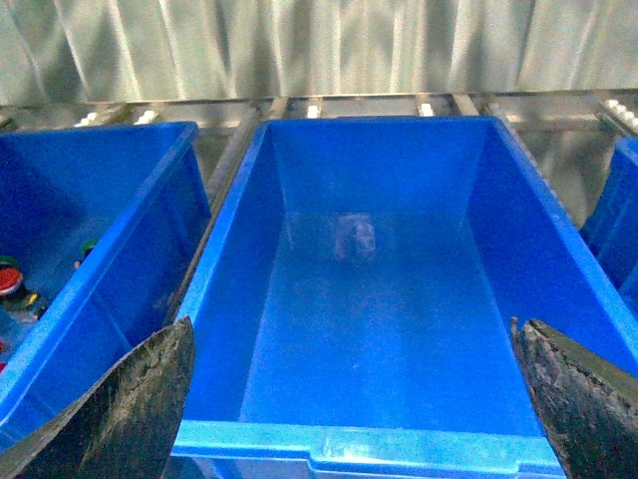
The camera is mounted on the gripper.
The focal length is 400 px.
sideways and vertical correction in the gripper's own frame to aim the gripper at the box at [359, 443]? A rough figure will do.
1 centimeter right, 14 centimeters down
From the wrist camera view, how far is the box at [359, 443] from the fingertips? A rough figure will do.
~16 centimeters
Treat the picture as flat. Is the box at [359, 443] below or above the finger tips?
below
